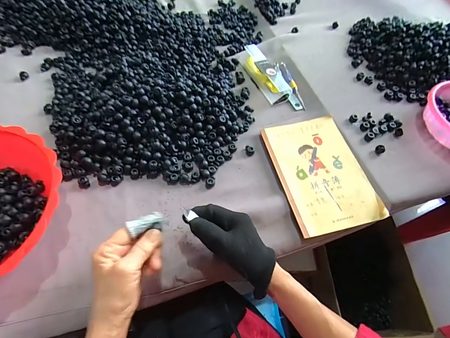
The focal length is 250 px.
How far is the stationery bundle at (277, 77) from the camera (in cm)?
54.0
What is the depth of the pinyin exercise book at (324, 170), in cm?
42.8
